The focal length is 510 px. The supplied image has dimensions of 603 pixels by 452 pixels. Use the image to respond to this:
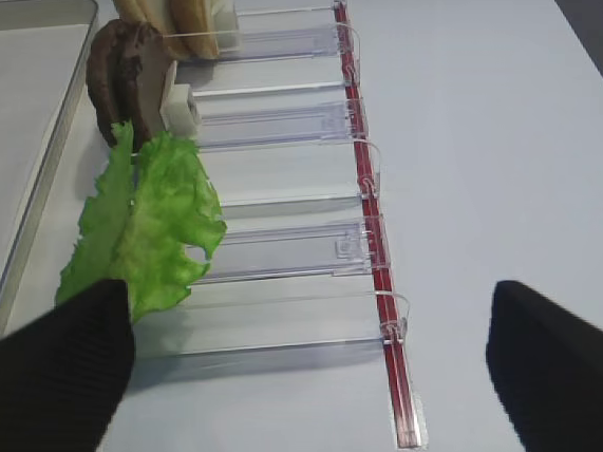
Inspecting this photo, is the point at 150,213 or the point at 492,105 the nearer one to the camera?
the point at 150,213

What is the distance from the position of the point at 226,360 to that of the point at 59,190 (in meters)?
0.186

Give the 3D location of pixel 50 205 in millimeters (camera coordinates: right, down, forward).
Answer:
(-178, -15, 372)

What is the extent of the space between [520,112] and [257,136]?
203 mm

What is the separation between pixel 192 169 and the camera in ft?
0.863

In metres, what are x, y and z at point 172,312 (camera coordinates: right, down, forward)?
(-0.078, 0.052, 0.317)

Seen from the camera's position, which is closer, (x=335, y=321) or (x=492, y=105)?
(x=335, y=321)

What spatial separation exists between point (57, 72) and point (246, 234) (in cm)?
25.0

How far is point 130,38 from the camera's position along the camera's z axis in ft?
1.059

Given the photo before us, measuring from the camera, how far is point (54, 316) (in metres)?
0.100

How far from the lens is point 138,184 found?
28.7 cm

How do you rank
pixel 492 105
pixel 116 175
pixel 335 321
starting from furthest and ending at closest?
pixel 492 105 → pixel 335 321 → pixel 116 175

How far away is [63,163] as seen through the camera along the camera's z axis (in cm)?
39.4

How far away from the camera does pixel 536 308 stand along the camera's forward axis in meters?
0.102

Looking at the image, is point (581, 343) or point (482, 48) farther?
point (482, 48)

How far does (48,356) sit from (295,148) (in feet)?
1.017

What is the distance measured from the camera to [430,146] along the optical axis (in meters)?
0.377

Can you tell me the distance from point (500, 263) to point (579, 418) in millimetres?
244

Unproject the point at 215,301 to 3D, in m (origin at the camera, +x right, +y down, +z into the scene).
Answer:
(-0.052, 0.046, 0.319)

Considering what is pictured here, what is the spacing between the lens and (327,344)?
297 millimetres

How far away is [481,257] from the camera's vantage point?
0.322 meters

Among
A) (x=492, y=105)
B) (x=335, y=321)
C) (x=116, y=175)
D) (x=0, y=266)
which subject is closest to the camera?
(x=116, y=175)

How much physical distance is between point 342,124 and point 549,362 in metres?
0.319
